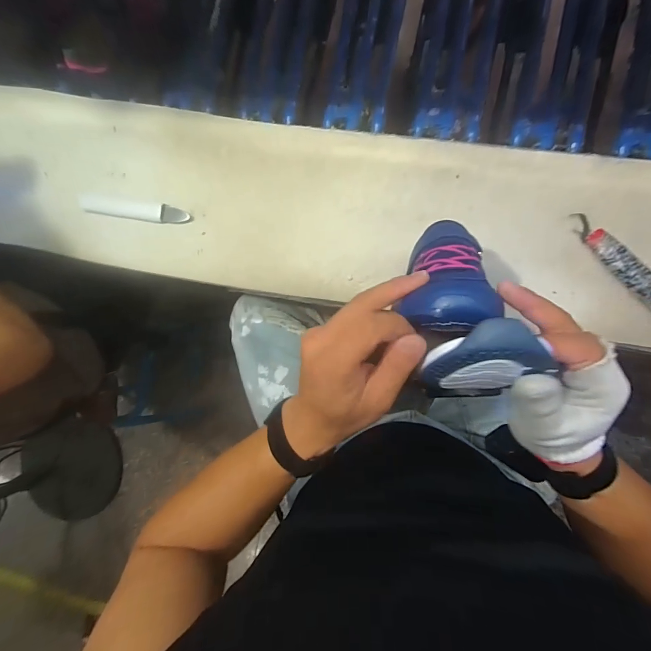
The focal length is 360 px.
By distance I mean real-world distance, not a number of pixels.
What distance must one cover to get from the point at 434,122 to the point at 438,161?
109mm

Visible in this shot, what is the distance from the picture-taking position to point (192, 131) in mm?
528

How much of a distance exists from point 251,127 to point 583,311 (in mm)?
505

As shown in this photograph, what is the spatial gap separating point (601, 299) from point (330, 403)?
0.378 meters

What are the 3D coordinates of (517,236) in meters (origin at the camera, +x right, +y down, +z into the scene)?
(0.245, -0.113, 0.463)

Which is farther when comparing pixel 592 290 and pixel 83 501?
pixel 83 501

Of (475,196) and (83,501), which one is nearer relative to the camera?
(475,196)

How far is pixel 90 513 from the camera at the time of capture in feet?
4.441

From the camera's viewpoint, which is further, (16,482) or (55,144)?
(16,482)

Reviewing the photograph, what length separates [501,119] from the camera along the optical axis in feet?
1.790

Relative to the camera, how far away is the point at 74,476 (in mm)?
1296

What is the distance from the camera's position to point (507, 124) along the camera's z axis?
0.542 m

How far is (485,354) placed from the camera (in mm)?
222

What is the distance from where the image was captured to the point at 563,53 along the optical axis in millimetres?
529

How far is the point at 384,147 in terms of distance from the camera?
19.22 inches

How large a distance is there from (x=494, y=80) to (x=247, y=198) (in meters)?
0.398

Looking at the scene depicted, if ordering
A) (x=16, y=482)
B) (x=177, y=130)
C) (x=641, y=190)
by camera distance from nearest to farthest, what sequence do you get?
1. (x=641, y=190)
2. (x=177, y=130)
3. (x=16, y=482)

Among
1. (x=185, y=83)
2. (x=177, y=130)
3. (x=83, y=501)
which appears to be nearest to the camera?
(x=177, y=130)

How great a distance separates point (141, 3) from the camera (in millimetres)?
547

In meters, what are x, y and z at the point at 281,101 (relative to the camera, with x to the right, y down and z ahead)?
(-0.071, -0.362, 0.586)

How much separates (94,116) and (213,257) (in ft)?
0.950

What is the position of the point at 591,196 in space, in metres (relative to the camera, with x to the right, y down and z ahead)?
(0.322, -0.157, 0.440)

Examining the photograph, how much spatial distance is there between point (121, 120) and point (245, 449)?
0.522m
